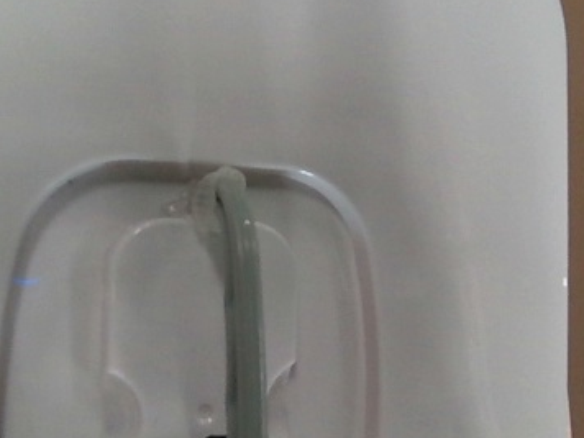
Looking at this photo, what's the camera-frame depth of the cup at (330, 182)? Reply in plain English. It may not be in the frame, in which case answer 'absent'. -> absent
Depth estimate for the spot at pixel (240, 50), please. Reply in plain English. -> 158 millimetres.
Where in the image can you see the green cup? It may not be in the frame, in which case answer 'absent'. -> absent
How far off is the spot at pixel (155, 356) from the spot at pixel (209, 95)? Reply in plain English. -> Roughly 64 millimetres.
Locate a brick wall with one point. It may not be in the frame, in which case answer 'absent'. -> absent
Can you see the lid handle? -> Yes
